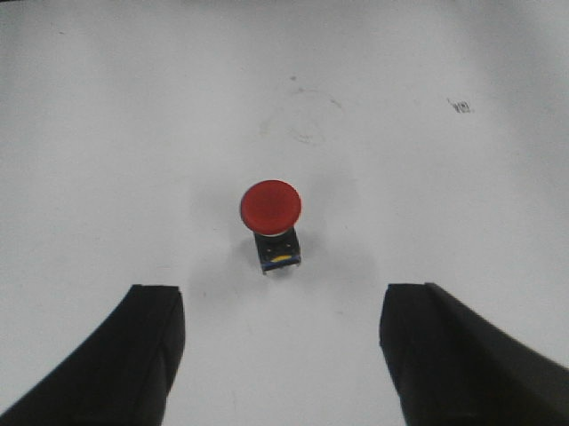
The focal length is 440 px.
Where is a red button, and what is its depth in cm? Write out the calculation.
Pixel: (271, 206)
Edges: (240, 207), (300, 207)
Span in pixels = 300 - 240 = 60 px
Physical span ≈ 3.7 cm
Distance = focal length × physical span / span in pixels = 440 × 3.7 / 60 = 27.1 cm
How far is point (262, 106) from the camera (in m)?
0.406
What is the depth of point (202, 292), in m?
0.322
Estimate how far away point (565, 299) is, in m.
0.316
